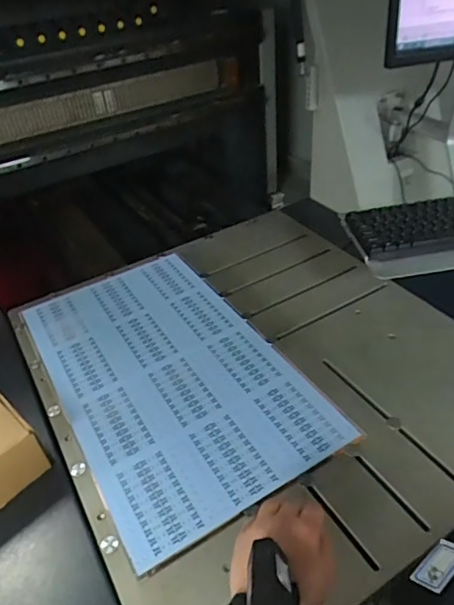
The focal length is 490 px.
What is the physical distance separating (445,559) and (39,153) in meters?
1.237

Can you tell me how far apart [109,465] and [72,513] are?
0.072 m

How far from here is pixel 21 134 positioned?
1167 millimetres

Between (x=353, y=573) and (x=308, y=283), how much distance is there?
0.535 metres

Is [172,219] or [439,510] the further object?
[172,219]

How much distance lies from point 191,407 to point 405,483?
12.26 inches

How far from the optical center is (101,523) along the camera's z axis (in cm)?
59.9

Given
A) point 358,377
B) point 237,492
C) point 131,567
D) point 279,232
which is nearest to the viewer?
point 131,567

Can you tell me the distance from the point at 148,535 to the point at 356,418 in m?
0.321

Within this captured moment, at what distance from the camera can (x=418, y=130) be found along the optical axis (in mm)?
1010

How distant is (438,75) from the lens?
0.796 m

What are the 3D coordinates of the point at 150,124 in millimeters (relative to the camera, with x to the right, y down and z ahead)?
(-211, -495, 1351)

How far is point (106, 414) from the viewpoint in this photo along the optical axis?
0.732m

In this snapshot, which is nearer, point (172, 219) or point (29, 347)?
point (29, 347)

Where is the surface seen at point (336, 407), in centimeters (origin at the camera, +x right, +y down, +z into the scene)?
(16.0, 15.4, 70.8)

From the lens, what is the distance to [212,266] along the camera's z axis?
3.292 feet

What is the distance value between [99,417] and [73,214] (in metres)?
0.957

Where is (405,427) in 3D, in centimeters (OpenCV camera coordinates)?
(24.6, 17.3, 67.2)

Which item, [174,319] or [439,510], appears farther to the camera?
[174,319]

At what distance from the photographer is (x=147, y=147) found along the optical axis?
1320mm

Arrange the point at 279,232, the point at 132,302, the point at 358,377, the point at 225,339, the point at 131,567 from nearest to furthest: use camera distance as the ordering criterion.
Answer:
the point at 131,567 → the point at 358,377 → the point at 225,339 → the point at 132,302 → the point at 279,232

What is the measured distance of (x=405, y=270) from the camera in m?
0.785

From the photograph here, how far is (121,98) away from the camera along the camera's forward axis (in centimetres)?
123.2
